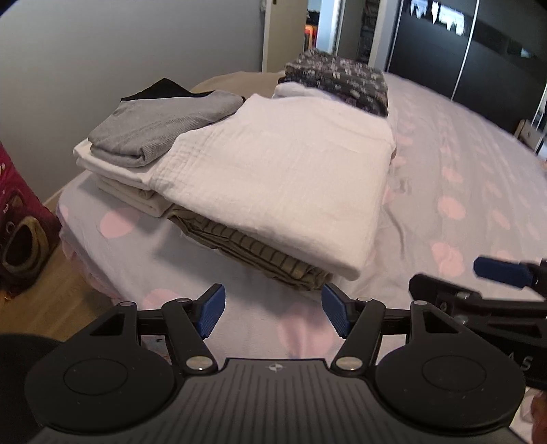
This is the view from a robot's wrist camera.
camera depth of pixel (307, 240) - 22.2 centimetres.
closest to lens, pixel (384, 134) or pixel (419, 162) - Pixel (384, 134).
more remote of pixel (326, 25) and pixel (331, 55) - Pixel (326, 25).
